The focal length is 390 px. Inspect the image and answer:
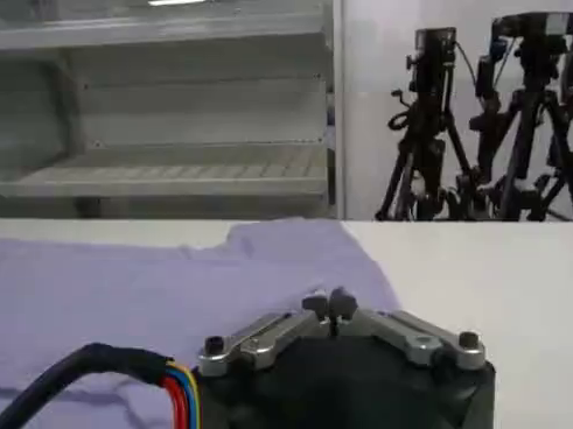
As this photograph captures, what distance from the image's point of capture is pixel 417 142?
0.916 m

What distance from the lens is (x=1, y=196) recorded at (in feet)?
3.742

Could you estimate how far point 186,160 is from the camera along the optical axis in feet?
3.979

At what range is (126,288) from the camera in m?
0.441

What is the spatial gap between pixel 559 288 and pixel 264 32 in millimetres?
762

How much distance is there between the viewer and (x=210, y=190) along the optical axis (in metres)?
0.992

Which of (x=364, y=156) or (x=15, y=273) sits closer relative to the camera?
(x=15, y=273)

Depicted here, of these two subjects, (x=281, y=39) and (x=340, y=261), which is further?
(x=281, y=39)

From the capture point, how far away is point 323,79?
120.4 centimetres

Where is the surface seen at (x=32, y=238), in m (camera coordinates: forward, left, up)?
(0.590, 0.368, -0.035)

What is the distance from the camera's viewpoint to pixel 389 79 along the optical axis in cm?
116.0

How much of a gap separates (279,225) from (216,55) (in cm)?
88.1

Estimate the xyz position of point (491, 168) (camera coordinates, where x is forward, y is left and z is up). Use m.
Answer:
(0.974, -0.541, 0.122)

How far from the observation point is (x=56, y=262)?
51.0 cm

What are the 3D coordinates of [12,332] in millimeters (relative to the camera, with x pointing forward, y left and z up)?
(384, 259, -112)

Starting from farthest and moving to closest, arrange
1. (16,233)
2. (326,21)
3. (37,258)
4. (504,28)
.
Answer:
(504,28)
(326,21)
(16,233)
(37,258)

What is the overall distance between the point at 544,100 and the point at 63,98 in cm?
147.3

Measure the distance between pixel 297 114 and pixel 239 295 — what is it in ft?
3.109

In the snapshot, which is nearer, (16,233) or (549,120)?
(16,233)

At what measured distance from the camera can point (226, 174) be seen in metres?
1.063

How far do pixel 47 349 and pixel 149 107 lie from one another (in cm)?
112.5

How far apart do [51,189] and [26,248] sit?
2.026ft

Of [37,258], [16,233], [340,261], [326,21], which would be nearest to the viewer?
[340,261]
